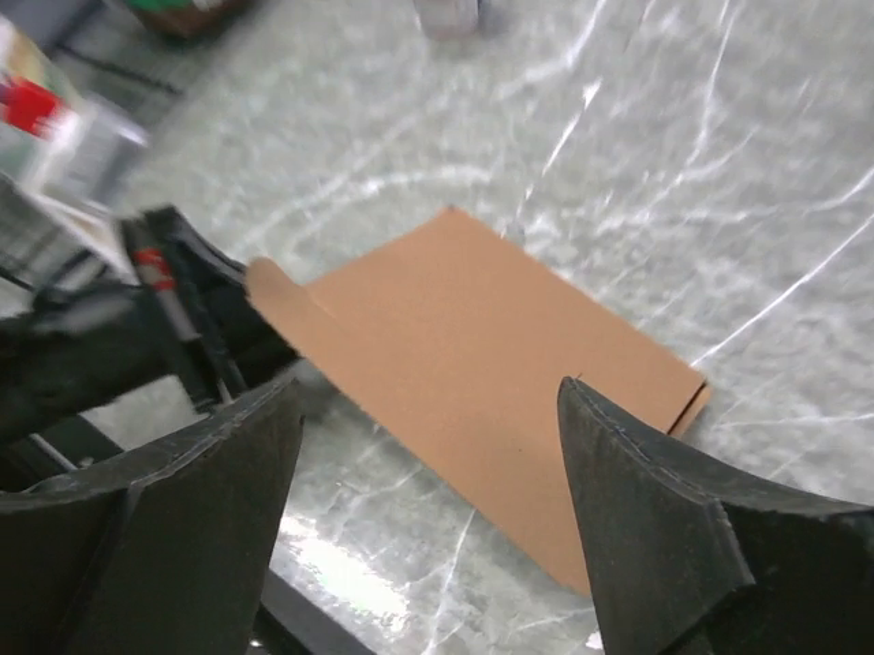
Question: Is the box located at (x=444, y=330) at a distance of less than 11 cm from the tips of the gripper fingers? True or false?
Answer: false

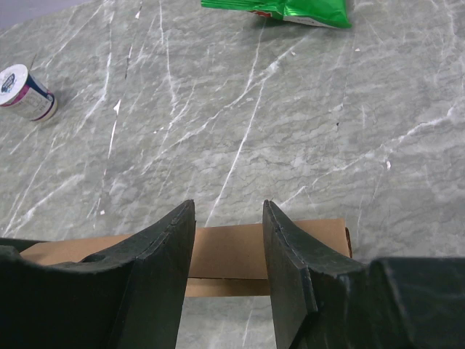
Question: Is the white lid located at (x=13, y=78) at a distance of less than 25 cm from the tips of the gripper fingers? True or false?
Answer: false

